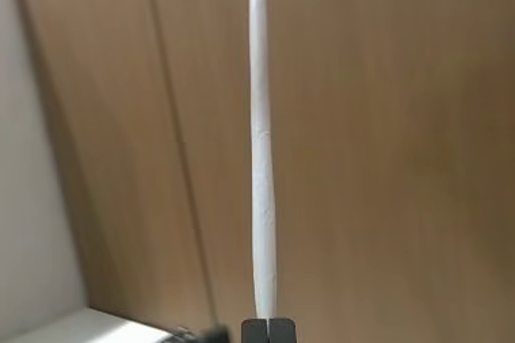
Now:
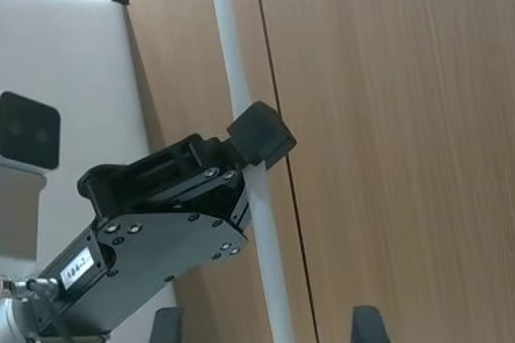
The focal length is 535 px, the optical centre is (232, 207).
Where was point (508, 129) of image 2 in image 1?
[361, 61]
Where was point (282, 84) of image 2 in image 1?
[165, 21]
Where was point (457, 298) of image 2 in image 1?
[322, 220]
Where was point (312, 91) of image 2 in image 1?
[192, 26]
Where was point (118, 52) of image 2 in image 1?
out of view
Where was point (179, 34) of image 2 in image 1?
out of view
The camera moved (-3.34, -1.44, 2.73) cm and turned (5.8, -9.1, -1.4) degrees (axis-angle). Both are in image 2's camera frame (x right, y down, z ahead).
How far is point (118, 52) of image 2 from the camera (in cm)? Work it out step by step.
Same point in image 1: out of view, so can't triangulate
Estimated depth ~ 92.1 cm
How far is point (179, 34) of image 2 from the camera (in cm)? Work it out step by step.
Same point in image 1: out of view, so can't triangulate
Estimated depth ~ 80.4 cm
